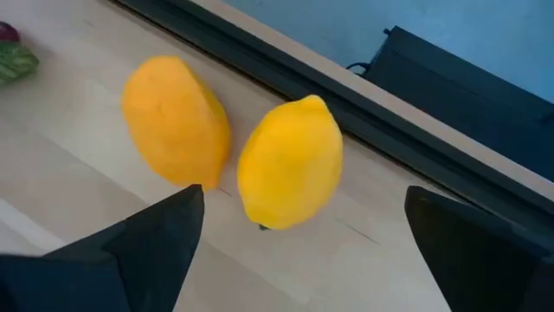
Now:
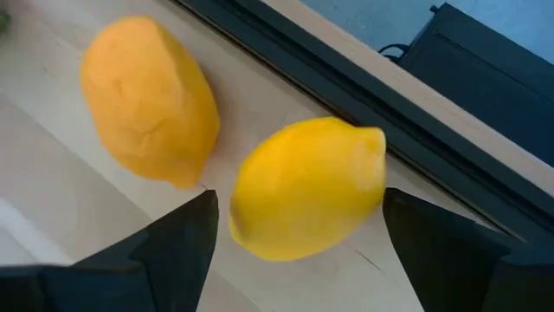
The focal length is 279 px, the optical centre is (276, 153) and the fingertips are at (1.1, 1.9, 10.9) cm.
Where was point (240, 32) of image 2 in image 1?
[246, 64]
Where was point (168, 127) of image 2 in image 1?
[199, 139]
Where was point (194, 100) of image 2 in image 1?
[215, 116]
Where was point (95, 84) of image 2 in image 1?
[138, 109]
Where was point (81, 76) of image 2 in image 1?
[125, 105]
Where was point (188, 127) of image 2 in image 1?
[212, 138]
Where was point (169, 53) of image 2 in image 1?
[196, 81]
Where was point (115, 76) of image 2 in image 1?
[155, 101]
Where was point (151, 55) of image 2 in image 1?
[182, 83]
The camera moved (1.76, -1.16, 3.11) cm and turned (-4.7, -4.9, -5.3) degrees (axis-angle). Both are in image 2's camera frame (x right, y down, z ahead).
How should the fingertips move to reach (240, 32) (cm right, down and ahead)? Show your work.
Same point in image 1: (246, 64)
Lens distortion: small
With the camera's turn undone = (246, 64) rotated by (4.7, 4.9, 5.3) degrees = (279, 37)
Disparity in x = 279 - 240 = 39 px
Pixels from centre = 279 - 276 = 3 px
Depth = (focal length * move right - pixels from centre * move ahead) / disparity = (279 * 1.76 - 3 * 3.11) / 39 = (491.04 - 9.33) / 39 = 481.71 / 39 = 12.4 cm
Right of the camera = (x - centre x) * depth / focal length = (240 - 276) * 12.4 / 279 = -1.6 cm
Down from the camera = (y - centre y) * depth / focal length = (32 - 153) * 12.4 / 279 = -5.4 cm
Offset = (right, down, depth) - fingertips = (-1.6, -5.4, 12.4) - (1.1, 1.9, 10.9) = (-2.7, -7.3, 1.5) cm
Between the fingers? no
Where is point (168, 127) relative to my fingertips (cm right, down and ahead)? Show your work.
Same point in image 1: (199, 139)
Lens distortion: small
With the camera's turn undone = (199, 139) rotated by (4.7, 4.9, 5.3) degrees = (226, 111)
Disparity in x = 226 - 168 = 58 px
Pixels from centre = 226 - 276 = -50 px
Depth = (focal length * move right - pixels from centre * move ahead) / disparity = (279 * 1.76 - (-50) * 3.11) / 58 = (491.04 - (-155.5)) / 58 = 646.54 / 58 = 11.1 cm
Right of the camera = (x - centre x) * depth / focal length = (168 - 276) * 11.1 / 279 = -4.3 cm
Down from the camera = (y - centre y) * depth / focal length = (127 - 153) * 11.1 / 279 = -1.0 cm
Offset = (right, down, depth) - fingertips = (-4.3, -1.0, 11.1) - (1.1, 1.9, 10.9) = (-5.4, -2.9, 0.2) cm
Between the fingers? no
